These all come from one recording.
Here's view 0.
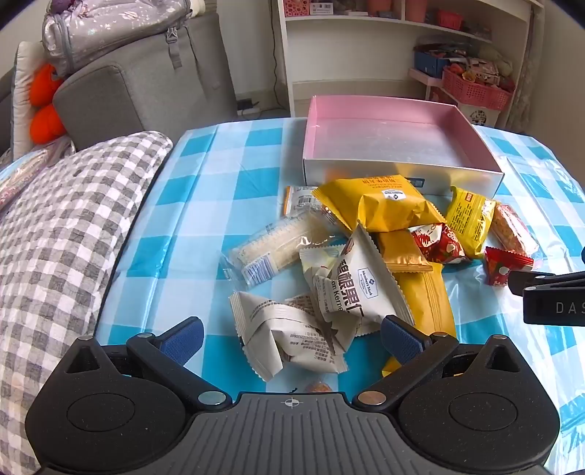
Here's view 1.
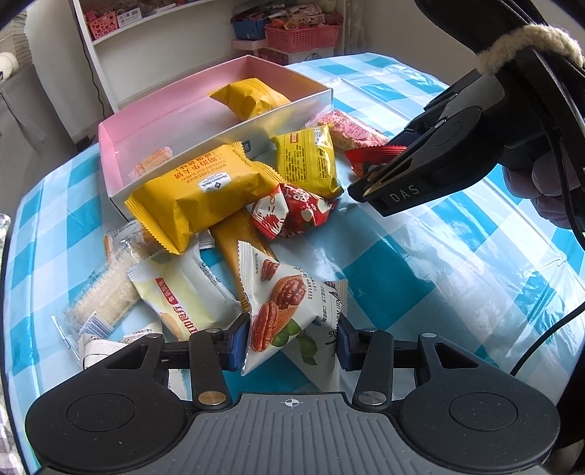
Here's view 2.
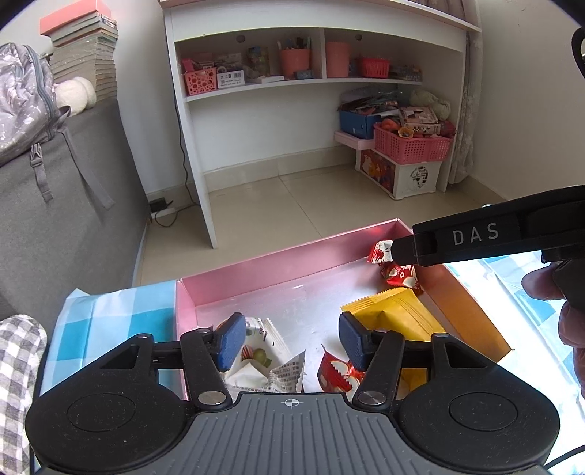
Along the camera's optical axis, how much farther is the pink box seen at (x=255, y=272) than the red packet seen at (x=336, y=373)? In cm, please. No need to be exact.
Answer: The additional distance from the camera to the pink box seen at (x=255, y=272), beyond the red packet seen at (x=336, y=373), is 11 cm.
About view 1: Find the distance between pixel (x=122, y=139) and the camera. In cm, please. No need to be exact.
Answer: The distance from the camera to pixel (x=122, y=139) comes out to 31 cm.
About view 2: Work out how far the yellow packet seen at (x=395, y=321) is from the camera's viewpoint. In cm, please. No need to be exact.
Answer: The camera is separated from the yellow packet seen at (x=395, y=321) by 20 cm.
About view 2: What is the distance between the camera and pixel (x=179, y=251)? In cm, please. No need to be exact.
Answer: Along the camera's viewing axis, pixel (x=179, y=251) is 83 cm out.
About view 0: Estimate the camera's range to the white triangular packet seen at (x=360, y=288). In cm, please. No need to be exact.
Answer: Measured from the camera, the white triangular packet seen at (x=360, y=288) is 17 cm away.
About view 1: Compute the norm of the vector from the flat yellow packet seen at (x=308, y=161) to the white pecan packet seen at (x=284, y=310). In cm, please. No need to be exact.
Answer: A straight line from the flat yellow packet seen at (x=308, y=161) to the white pecan packet seen at (x=284, y=310) would be 14 cm long.
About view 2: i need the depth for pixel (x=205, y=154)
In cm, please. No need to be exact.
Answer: The z-distance from the camera to pixel (x=205, y=154) is 103 cm.
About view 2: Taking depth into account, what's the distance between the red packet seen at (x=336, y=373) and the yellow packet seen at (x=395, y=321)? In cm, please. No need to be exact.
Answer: Measured point to point, the red packet seen at (x=336, y=373) and the yellow packet seen at (x=395, y=321) are 7 cm apart.
